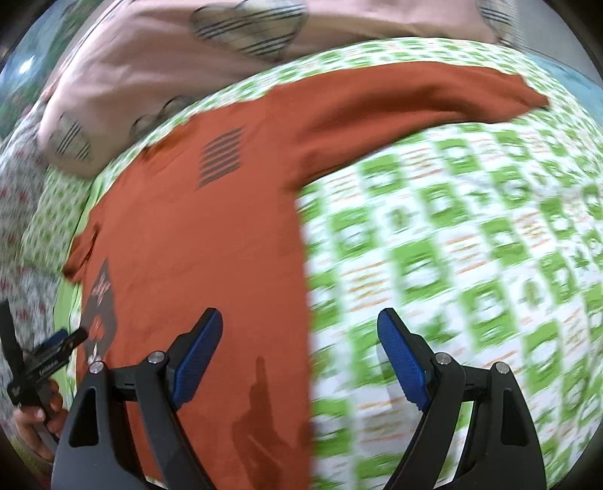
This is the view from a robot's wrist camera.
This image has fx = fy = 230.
[request] Check whether the distance from the camera to the spot at pixel (413,202) is below 10 centimetres.
1) No
2) Yes
[reply] 1) No
[request] How far away from the viewer does the spot at pixel (318,56) sit?
1) 29.3 centimetres
2) 18.6 centimetres
[reply] 1) 29.3 centimetres
[request] Quick check: how far is the spot at pixel (280,271) from the spot at pixel (318,56)?
1) 36.0 centimetres
2) 55.4 centimetres
3) 85.2 centimetres
[reply] 1) 36.0 centimetres
[request] What's the distance from my viewpoint to the spot at pixel (437,290)?
1) 6.8 centimetres
2) 27.5 centimetres
3) 13.6 centimetres
[reply] 3) 13.6 centimetres
[request] Guess how far the spot at pixel (133,296) is from the lens.
1) 13.5 centimetres
2) 24.9 centimetres
3) 45.9 centimetres
[reply] 2) 24.9 centimetres
[request] For my depth test, please say which of the spot at pixel (280,271) and the spot at pixel (179,345) is the farther object.
1) the spot at pixel (179,345)
2) the spot at pixel (280,271)
[reply] 2) the spot at pixel (280,271)
[request] What is the distance between the camera and the spot at pixel (409,205)?
1) 8.2 centimetres
2) 16.8 centimetres
[reply] 2) 16.8 centimetres
